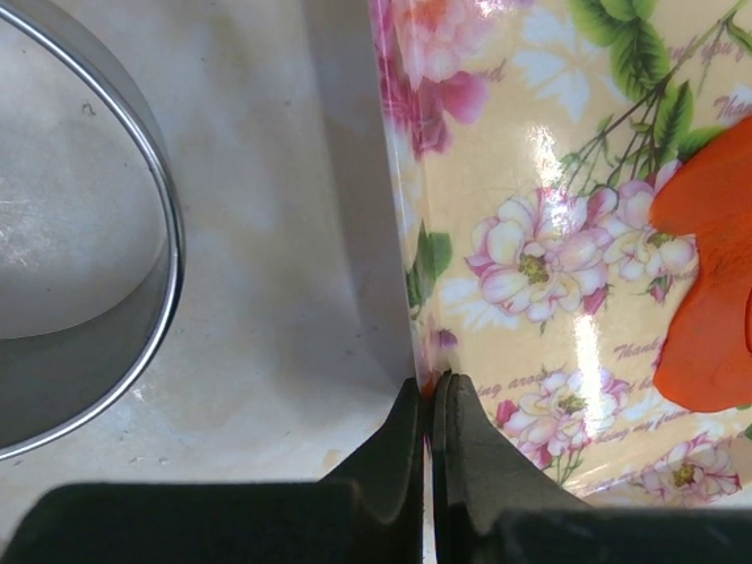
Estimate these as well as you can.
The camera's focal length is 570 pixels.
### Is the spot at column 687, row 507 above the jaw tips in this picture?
no

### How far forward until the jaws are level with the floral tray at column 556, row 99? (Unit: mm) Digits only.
32

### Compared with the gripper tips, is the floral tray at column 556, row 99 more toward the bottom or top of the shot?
top

